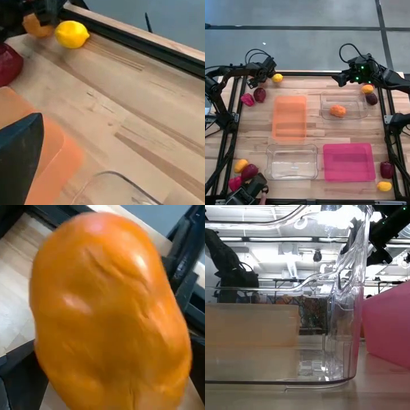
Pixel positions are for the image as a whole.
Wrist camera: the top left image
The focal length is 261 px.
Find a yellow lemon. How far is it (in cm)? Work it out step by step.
Pixel: (71, 34)
Edges: (60, 44), (81, 24)
Span in the image = sqrt((81 - 60)^2 + (44 - 24)^2) = 29 px
True span ≈ 5.8 cm
Depth = focal length * true span / span in the image = 261 * 5.8 / 29 = 52.2 cm
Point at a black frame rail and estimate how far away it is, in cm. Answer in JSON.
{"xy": [198, 62], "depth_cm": 38.6}
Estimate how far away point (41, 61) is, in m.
0.543
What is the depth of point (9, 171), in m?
0.079
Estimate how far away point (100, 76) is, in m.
0.461
